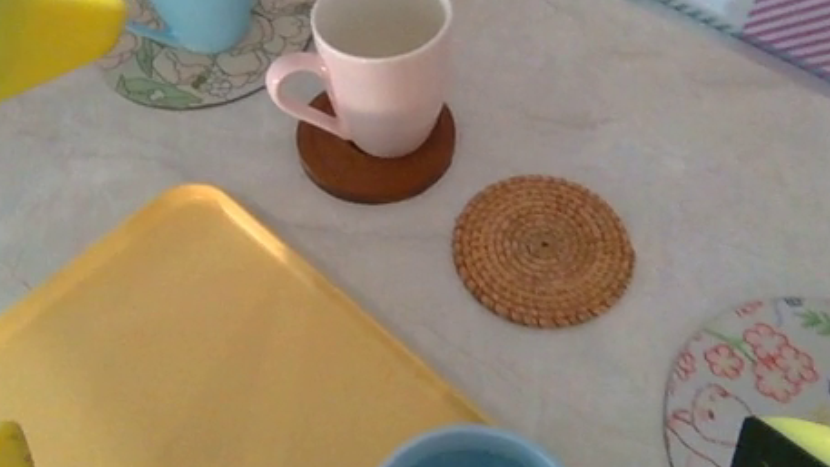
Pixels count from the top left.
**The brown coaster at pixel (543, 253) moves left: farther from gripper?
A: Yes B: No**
B

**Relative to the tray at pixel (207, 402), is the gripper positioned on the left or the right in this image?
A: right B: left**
A

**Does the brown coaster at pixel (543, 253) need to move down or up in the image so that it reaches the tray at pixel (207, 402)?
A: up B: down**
B

